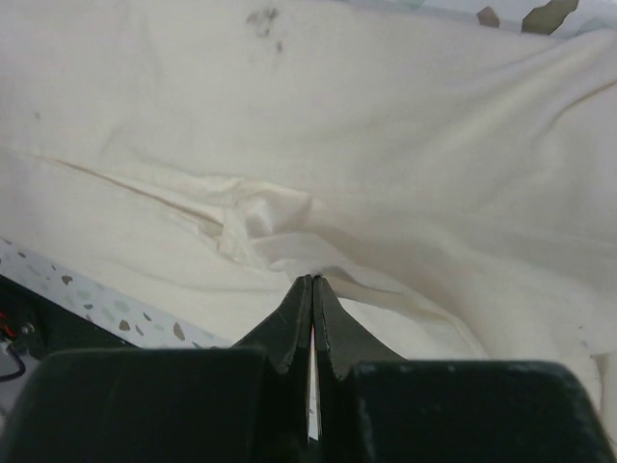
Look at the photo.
Q1. is the spot at pixel (x=215, y=258) more distant from the lens than the spot at pixel (x=393, y=137)
A1. yes

Q2. I'd like the distance from the camera to the spot at pixel (x=441, y=187).
A2. 17.8 centimetres

Q3. The spot at pixel (x=215, y=258) from the spot at pixel (x=86, y=122), distance?
A3. 12.8 centimetres

Q4. Tell me the distance from the viewpoint to the spot at pixel (x=542, y=326).
A4. 18.2 centimetres

Q5. Checking: how far is the spot at pixel (x=328, y=41) from my camera right now?
A5. 16.9 centimetres

Q6. Is the spot at pixel (x=147, y=284) set back farther from the camera than the spot at pixel (x=86, y=122)?
A6. yes

Q7. Length of the straight line joining the spot at pixel (x=441, y=187) and the spot at pixel (x=393, y=137)?
A7. 3.2 centimetres

